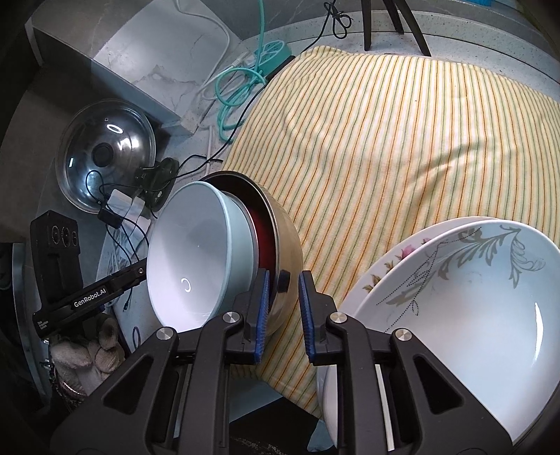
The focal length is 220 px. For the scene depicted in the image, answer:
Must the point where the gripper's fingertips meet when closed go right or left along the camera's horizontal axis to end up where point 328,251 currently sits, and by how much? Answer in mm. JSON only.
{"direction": "right", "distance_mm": 34}

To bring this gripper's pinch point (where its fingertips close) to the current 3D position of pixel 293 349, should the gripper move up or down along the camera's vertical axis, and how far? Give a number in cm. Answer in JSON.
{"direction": "down", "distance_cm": 6.9}

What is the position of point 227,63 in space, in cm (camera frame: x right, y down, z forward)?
(-13.2, -39.6, 41.0)

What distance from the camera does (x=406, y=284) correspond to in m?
0.099

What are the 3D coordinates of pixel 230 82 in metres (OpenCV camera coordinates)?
(-0.120, -0.332, 0.415)

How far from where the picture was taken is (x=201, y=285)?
0.140 meters

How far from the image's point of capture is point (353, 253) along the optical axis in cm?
14.9

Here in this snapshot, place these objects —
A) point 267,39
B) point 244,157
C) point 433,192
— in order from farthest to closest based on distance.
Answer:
point 267,39, point 244,157, point 433,192

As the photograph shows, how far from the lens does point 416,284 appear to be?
3.89 inches

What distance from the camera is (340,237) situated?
15.7 cm

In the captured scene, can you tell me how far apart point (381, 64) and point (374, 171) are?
0.157 metres

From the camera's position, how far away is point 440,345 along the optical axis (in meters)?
0.090

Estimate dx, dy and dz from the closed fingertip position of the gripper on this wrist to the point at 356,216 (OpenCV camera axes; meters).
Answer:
(0.055, -0.042, 0.026)

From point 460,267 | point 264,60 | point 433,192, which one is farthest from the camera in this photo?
point 264,60

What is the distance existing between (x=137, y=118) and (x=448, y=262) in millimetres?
639

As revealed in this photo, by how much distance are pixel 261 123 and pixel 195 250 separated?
0.182 meters

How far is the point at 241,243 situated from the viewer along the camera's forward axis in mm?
111

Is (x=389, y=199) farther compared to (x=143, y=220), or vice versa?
(x=143, y=220)

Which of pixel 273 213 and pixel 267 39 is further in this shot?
pixel 267 39

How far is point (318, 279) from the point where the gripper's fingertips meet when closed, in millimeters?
40

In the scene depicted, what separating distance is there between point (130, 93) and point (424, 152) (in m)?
0.535

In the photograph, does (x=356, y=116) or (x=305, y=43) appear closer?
(x=356, y=116)

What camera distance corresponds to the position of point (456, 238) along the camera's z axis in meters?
0.083

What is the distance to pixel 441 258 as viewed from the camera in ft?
0.298

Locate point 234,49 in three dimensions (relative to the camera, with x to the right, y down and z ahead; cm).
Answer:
(-11.9, -44.2, 40.4)

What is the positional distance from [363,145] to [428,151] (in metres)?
0.057

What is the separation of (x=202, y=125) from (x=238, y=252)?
0.416 metres
